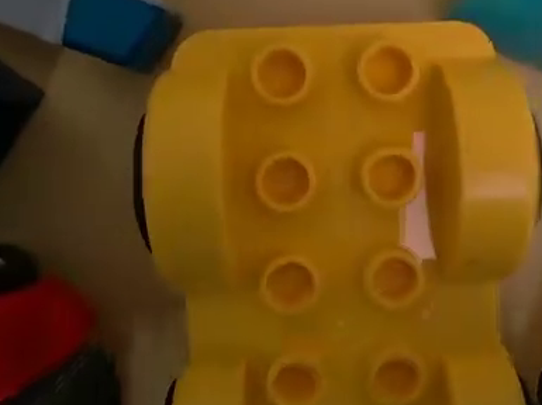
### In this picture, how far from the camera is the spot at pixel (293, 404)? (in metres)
around 0.081 metres

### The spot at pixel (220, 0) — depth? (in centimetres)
around 10.4 centimetres

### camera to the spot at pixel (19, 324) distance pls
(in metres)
around 0.093 metres

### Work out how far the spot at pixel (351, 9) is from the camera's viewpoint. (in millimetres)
around 102 millimetres

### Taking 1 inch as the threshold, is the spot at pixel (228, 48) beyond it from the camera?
yes

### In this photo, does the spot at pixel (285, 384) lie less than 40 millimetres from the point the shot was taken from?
no

